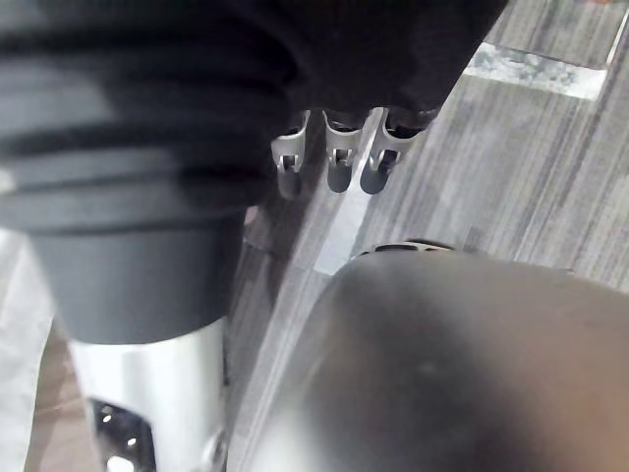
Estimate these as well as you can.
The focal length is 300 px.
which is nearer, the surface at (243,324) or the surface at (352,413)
surface at (352,413)
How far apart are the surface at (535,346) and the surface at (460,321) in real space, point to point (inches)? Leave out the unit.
0.8
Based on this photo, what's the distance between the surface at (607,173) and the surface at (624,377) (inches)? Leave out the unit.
24.5
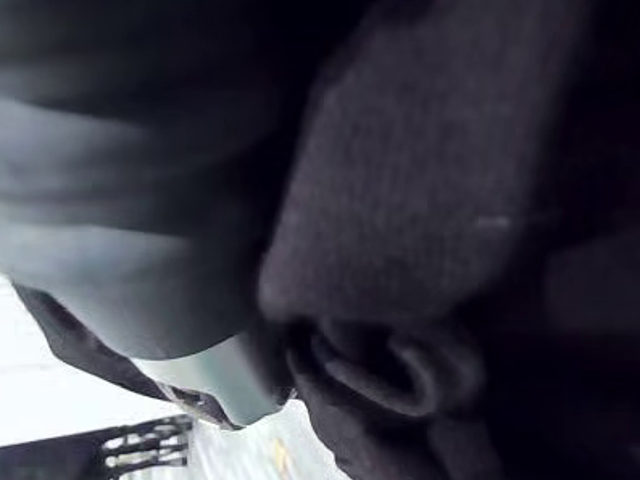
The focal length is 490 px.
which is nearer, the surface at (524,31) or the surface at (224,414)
surface at (524,31)
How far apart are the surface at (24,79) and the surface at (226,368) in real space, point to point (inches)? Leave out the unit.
1.7
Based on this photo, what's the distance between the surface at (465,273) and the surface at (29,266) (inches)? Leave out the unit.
2.4
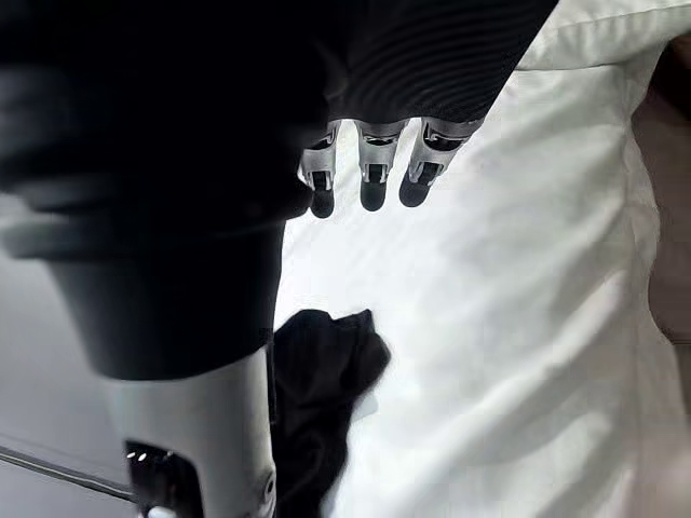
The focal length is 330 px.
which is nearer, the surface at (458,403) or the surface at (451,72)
surface at (451,72)
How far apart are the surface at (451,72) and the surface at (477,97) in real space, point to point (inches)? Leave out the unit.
0.5
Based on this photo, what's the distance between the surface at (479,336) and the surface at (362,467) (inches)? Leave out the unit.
4.8
